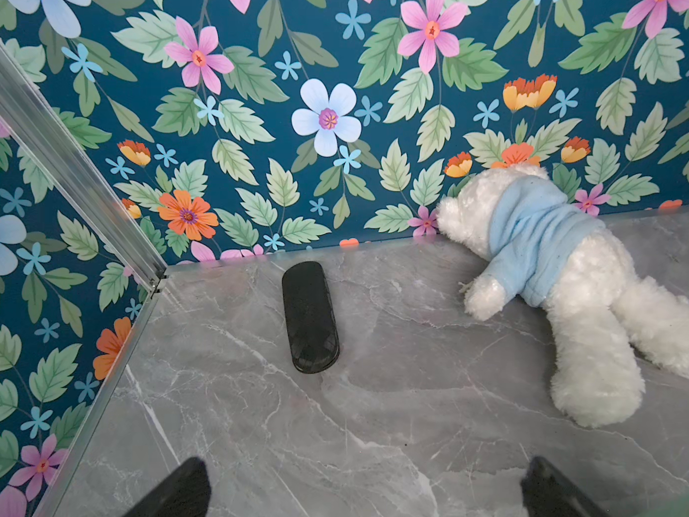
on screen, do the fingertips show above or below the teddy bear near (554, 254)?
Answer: In the photo, the fingertips are below the teddy bear near (554, 254).
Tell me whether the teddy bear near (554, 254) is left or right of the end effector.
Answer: For the teddy bear near (554, 254), it's right.
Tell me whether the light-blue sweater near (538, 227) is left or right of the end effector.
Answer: For the light-blue sweater near (538, 227), it's right.
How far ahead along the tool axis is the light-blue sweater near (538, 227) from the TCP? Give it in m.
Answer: 0.285 metres.
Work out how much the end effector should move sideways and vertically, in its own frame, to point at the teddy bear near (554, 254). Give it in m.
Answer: It's 0.189 metres to the right and 0.041 metres down.
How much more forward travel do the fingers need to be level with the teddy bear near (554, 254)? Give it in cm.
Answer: 25.6 centimetres ahead.
